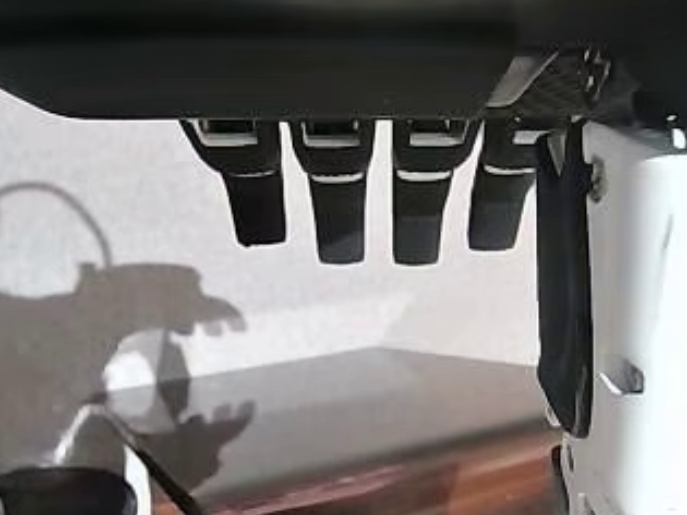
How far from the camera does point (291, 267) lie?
0.660m

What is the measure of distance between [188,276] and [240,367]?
92mm

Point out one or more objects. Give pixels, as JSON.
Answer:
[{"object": "dark brown box", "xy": [323, 478]}]

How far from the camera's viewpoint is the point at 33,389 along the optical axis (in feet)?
1.841

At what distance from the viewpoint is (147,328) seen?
60.2cm

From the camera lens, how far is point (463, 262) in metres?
0.737

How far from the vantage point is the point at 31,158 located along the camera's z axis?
0.584 metres

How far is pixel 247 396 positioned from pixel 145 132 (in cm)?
24.4

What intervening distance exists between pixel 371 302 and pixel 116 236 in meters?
0.240

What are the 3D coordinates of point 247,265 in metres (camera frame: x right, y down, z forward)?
(-0.087, 0.008, 0.644)

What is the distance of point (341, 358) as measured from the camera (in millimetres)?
667

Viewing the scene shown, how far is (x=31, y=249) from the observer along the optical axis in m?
0.576

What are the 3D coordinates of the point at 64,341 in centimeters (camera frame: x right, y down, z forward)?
(-22.3, 6.8, 57.5)

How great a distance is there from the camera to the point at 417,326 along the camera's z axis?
70.5cm
